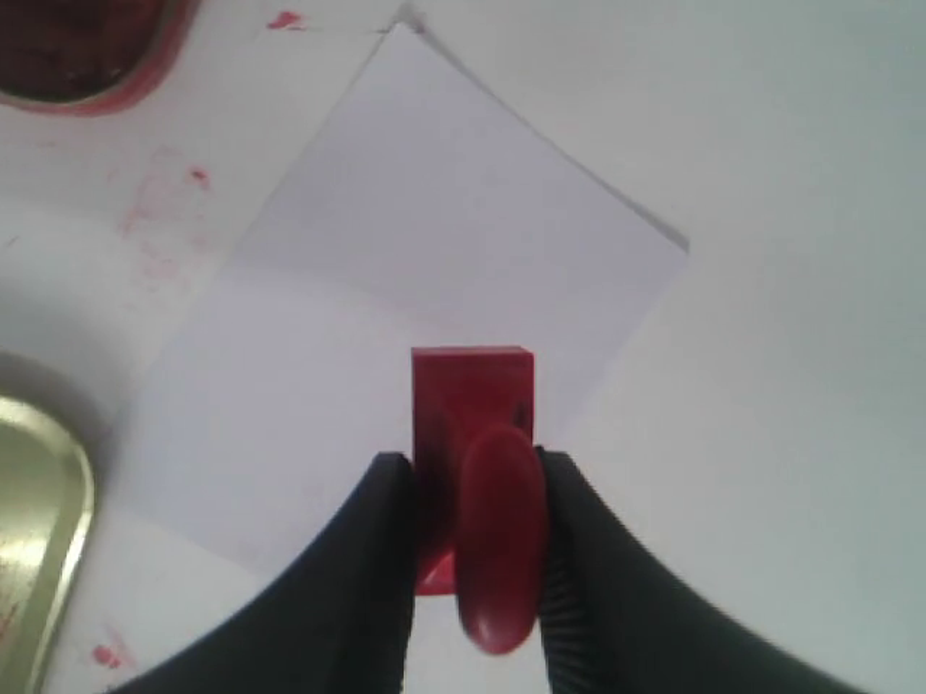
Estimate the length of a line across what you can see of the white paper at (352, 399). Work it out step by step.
Physical size ≈ 14.2 cm
Opposite edges: (235, 561), (542, 141)
Size in the image = √((542 - 235)² + (561 - 141)²) = 520 px
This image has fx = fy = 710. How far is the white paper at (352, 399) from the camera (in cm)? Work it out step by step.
Depth = focal length · physical size / size in the image = 710 · 14.2 / 520 = 19.4 cm
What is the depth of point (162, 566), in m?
0.19
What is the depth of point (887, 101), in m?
0.21
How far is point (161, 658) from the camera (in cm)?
19.2
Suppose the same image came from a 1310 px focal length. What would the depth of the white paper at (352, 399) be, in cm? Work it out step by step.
Depth = focal length · physical size / size in the image = 1310 · 14.2 / 520 = 35.8 cm
